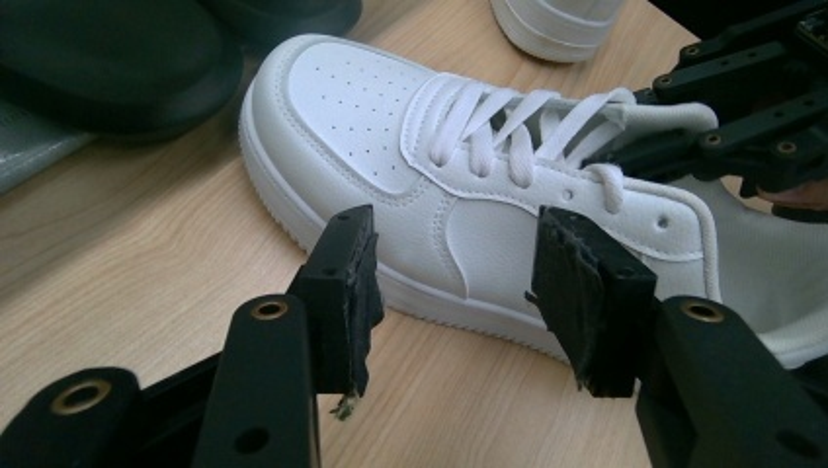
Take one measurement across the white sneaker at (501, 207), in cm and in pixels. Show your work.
Real span ≈ 18.6 cm
Opposite edges: (245, 161), (715, 246)
Span in pixels = √((715 − 245)² + (246 − 161)²) = 478 px
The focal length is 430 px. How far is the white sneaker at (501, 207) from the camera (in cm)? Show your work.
Depth = focal length × real span / span in pixels = 430 × 18.6 / 478 = 16.7 cm
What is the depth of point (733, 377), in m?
0.057
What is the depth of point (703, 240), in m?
0.141
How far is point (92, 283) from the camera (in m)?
0.169
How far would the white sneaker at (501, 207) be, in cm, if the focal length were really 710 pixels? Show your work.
Depth = focal length × real span / span in pixels = 710 × 18.6 / 478 = 27.6 cm
